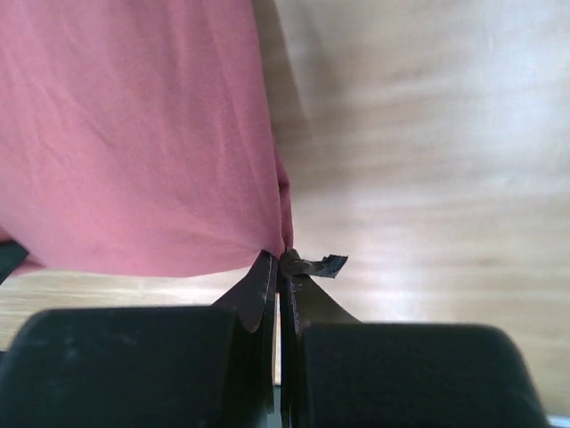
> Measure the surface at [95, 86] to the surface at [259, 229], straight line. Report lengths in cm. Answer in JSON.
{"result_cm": 10.6}
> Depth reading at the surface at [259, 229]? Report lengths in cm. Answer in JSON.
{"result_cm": 17.7}
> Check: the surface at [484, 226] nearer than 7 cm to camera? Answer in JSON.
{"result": false}
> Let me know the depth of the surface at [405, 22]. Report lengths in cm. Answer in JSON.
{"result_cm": 12.7}
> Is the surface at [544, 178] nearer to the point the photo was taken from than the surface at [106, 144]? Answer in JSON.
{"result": true}
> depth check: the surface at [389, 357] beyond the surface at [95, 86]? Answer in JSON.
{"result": false}
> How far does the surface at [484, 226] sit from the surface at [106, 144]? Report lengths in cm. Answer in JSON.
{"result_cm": 19.6}
